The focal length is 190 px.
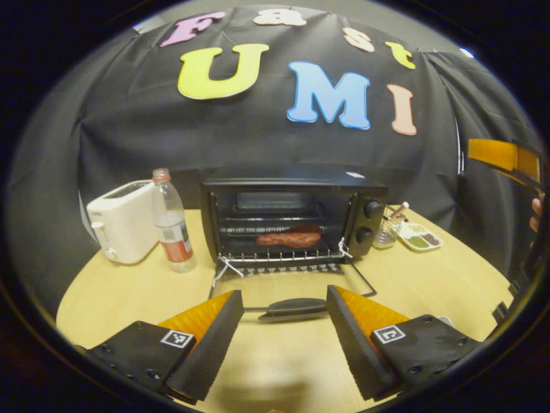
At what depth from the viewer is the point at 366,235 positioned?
1.081 ft

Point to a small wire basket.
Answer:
(388, 229)

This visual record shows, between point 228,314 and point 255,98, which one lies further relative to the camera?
point 255,98

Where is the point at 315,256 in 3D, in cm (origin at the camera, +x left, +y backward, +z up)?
(-8.7, -37.0, -12.0)

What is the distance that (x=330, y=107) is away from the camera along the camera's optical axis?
0.57 metres

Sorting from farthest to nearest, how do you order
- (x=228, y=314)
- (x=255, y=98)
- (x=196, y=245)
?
(x=255, y=98)
(x=196, y=245)
(x=228, y=314)

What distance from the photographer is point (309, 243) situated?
35.4 centimetres

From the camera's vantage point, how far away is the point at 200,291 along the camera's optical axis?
297 mm

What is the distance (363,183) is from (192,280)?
0.41 meters

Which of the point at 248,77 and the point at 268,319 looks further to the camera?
the point at 248,77

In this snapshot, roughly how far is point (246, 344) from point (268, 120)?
68.0cm

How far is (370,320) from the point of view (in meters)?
0.08

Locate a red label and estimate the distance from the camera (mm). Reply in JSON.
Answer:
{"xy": [177, 251], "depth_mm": 323}

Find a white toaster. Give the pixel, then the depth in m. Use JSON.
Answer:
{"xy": [122, 220], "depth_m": 0.286}

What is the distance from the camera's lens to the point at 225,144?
0.58m

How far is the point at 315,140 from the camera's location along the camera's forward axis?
614 mm

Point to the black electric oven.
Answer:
[294, 215]

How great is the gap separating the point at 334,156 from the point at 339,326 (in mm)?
656

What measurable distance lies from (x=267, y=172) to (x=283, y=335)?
0.33 m

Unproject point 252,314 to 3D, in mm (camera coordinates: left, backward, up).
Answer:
(38, -250, -199)

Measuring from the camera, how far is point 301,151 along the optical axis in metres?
0.62
